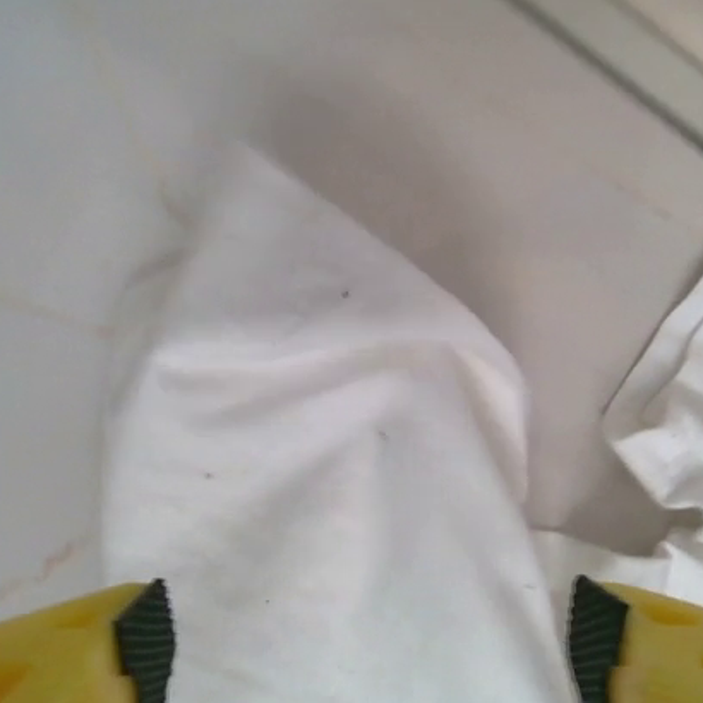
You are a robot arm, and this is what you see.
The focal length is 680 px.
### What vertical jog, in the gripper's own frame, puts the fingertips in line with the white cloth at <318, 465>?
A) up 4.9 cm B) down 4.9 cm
B) down 4.9 cm

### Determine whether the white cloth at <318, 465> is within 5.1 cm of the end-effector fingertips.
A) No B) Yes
A) No

